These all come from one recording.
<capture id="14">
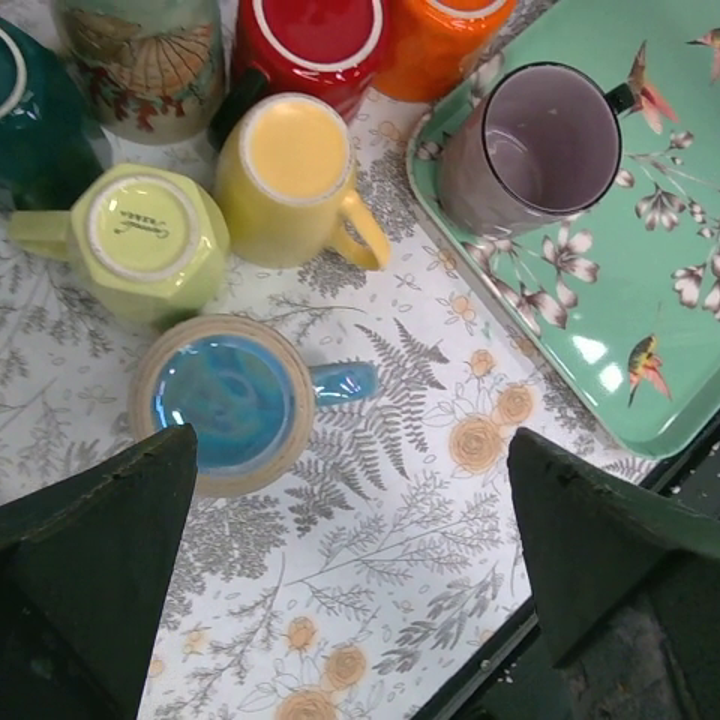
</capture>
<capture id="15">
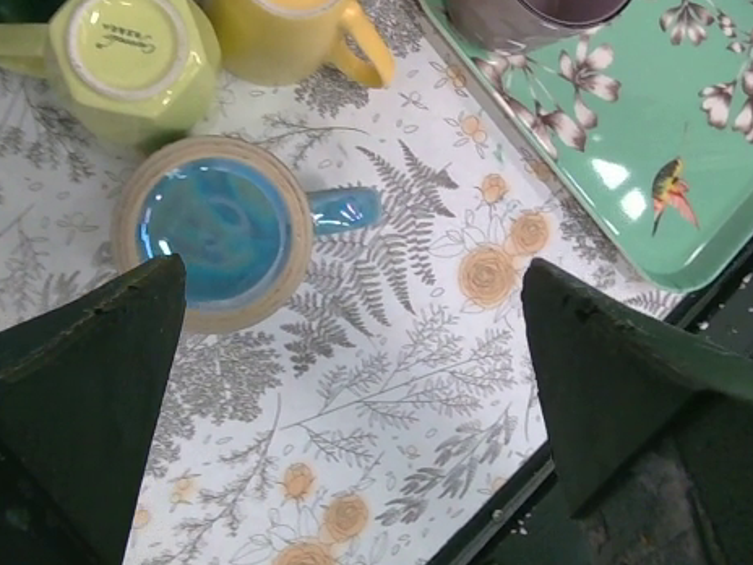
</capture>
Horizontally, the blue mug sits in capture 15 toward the left.
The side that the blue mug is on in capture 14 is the left.
